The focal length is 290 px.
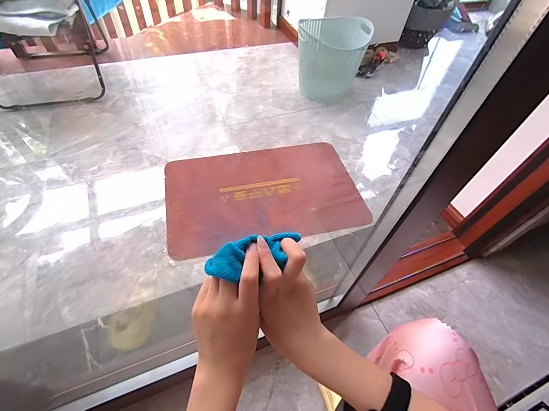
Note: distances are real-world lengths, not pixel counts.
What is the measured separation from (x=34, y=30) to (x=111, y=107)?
0.405 m

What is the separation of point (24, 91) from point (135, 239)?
4.603ft

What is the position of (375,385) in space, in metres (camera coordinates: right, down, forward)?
(0.109, 0.196, 0.312)

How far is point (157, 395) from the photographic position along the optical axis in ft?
2.484

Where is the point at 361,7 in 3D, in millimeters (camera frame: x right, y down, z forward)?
(537, -1218, 1769)

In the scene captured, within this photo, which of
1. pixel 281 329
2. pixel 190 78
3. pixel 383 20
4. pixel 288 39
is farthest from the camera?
pixel 288 39

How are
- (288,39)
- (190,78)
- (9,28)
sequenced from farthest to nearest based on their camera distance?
(288,39) → (190,78) → (9,28)

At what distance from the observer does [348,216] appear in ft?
3.702

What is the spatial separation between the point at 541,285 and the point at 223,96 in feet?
5.318

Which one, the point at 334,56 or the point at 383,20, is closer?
the point at 334,56

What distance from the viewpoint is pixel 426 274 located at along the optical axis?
39.63 inches

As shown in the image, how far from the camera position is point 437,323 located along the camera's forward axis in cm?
38.3

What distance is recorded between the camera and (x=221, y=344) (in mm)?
303

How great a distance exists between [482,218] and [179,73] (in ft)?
5.497

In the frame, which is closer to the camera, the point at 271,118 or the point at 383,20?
the point at 271,118

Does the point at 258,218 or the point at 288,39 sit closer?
the point at 258,218

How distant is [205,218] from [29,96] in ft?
4.734

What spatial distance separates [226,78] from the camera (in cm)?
171.5

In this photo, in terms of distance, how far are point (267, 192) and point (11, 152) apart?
188.4cm

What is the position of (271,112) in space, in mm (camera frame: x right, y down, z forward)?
(-17, -506, 1558)

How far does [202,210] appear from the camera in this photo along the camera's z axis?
3.680ft

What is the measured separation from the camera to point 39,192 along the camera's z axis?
3.734 feet

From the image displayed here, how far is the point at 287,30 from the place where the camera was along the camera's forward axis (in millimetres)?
2104
